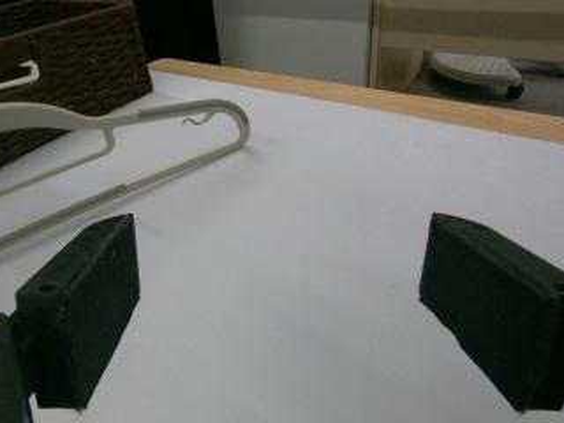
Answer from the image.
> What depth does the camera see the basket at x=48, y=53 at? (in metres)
roughly 0.406 metres
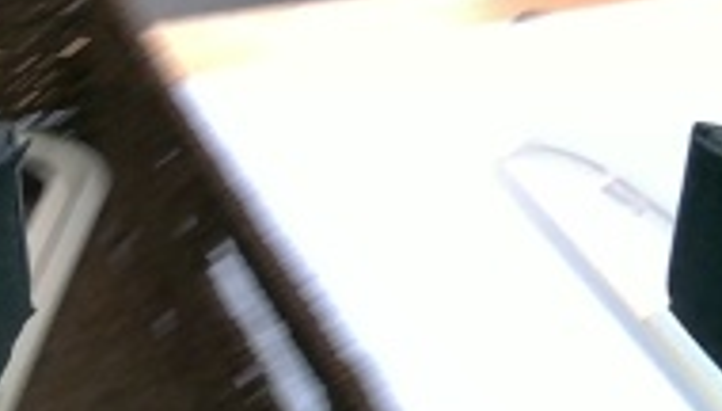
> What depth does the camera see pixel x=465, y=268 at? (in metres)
roughly 0.413 metres
